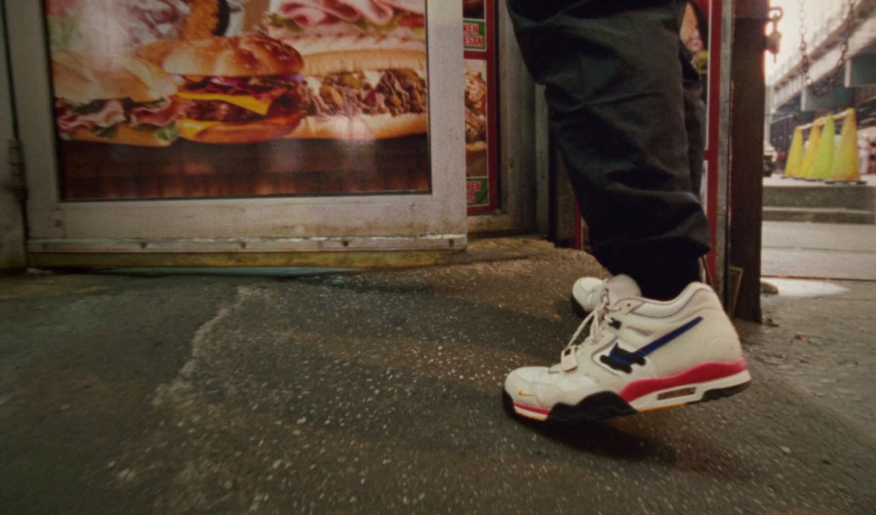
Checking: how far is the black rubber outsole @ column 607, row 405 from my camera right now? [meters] 0.828 m
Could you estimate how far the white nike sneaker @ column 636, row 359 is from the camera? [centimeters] 83.0 cm
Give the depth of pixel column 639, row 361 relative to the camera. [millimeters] 829 mm
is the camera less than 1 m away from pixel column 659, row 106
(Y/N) Y
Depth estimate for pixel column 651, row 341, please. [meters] 0.833 m
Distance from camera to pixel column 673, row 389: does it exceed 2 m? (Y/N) N
